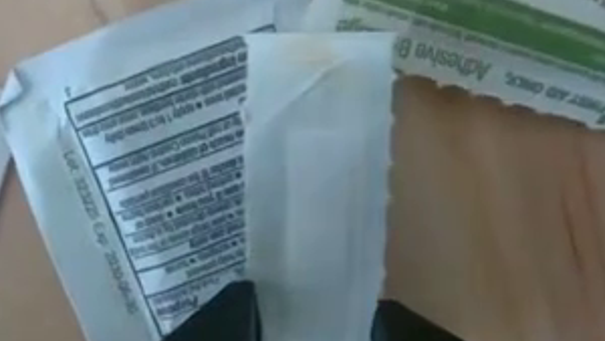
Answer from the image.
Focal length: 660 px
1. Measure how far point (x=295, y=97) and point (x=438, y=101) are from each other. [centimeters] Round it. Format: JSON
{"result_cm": 2}
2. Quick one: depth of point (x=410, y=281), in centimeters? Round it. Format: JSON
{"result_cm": 10}
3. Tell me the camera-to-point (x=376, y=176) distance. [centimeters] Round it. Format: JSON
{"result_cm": 10}
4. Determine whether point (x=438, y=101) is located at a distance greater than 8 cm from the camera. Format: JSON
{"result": true}
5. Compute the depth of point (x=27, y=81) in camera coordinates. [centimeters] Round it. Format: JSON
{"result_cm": 9}
